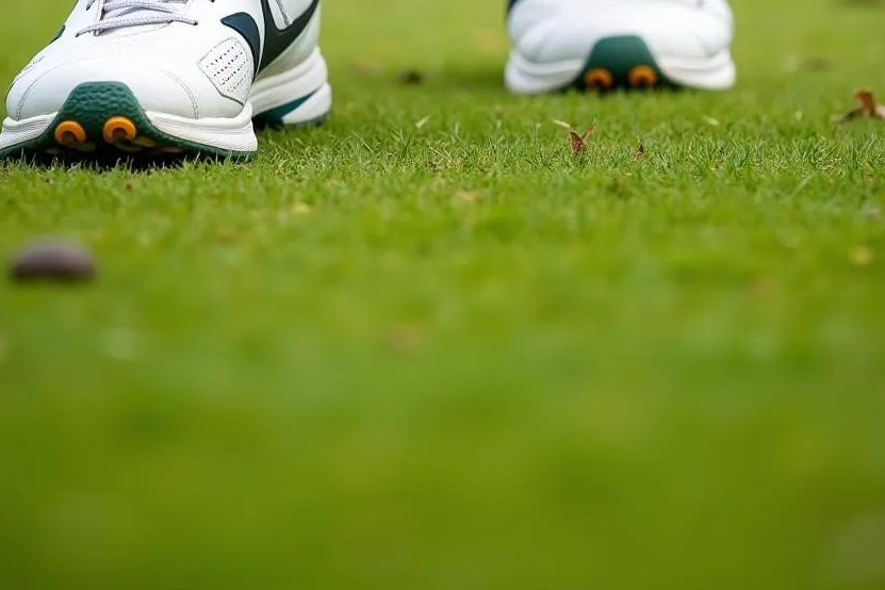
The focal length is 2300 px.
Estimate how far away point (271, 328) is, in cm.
72.8
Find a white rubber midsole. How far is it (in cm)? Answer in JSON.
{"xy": [218, 128], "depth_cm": 94.7}
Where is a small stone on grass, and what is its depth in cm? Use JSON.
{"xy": [52, 262], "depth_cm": 76.2}
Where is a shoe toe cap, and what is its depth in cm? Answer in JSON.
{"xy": [621, 20], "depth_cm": 115.0}
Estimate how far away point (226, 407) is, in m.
0.680
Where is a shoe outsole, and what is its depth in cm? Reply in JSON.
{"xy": [108, 132], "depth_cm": 91.6}
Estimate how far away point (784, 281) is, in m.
0.769
